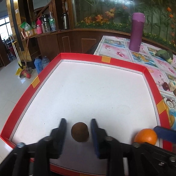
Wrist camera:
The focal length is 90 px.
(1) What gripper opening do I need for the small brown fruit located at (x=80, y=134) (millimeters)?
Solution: 23
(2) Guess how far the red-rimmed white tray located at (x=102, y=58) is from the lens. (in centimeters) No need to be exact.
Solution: 24
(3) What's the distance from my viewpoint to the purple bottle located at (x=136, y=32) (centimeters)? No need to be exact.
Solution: 30
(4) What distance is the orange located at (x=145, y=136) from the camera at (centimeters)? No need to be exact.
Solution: 9
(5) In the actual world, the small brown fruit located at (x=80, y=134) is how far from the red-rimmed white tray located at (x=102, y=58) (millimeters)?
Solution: 209
